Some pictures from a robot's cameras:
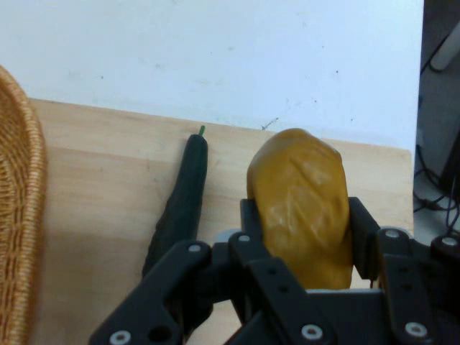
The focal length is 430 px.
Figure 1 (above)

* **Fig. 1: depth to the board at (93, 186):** 375 mm
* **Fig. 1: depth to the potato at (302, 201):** 176 mm
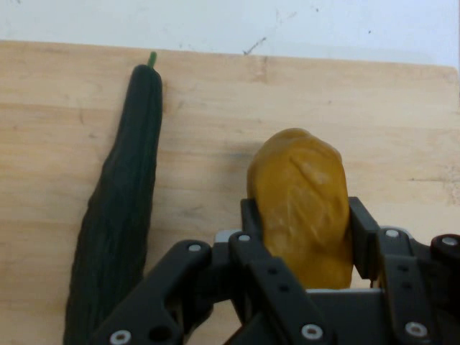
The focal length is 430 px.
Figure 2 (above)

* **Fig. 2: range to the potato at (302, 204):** 176 mm
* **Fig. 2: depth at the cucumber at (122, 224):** 224 mm
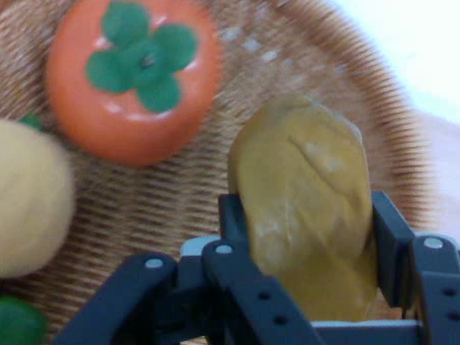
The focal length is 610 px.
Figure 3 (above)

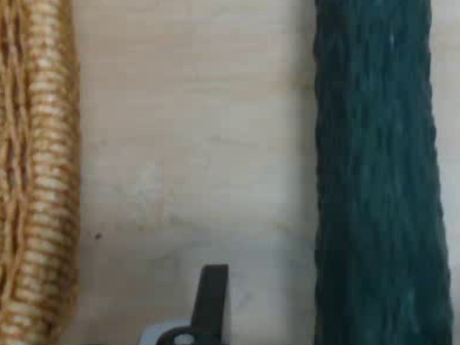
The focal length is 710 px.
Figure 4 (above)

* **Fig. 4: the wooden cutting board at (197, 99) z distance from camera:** 241 mm
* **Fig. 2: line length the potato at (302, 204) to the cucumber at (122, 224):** 99 mm
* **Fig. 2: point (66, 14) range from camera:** 311 mm
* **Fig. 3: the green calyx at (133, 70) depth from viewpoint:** 282 mm
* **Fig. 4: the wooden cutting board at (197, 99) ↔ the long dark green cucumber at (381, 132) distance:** 69 mm
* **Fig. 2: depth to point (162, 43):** 307 mm
